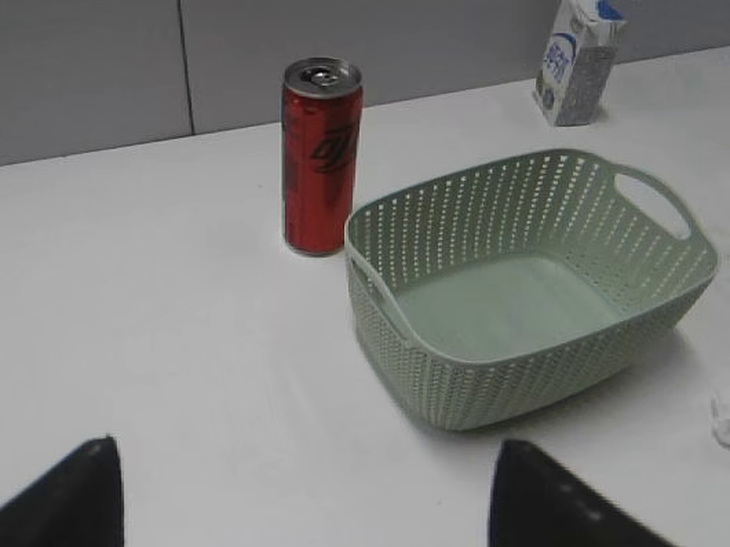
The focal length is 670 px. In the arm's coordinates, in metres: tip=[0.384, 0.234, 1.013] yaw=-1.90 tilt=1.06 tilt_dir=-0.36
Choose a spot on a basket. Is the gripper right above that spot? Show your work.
Basket: pixel (530, 295)
Going straight down, the gripper lands: below the picture
Offset right in the picture ~ 0.189 m
Offset up in the picture ~ 0.288 m
Picture right, in the arm's axes = (cos(yaw), sin(yaw)) = (cos(-1.90), sin(-1.90)) = (-0.323, -0.946)
Picture up, in the arm's axes = (-sin(yaw), cos(yaw)) = (0.946, -0.323)
Move = offset right * picture right + offset up * picture up = 0.189 * (-0.323, -0.946) + 0.288 * (0.946, -0.323) = (0.211, -0.272) m
New position = tip + move = (0.384, 0.234) + (0.211, -0.272) = (0.595, -0.038) m
Length of the move = sqrt(0.211**2 + (-0.272)**2) = 0.344 m
Lined up (within 0.02 m)? 0.344 >= 0.02, so no
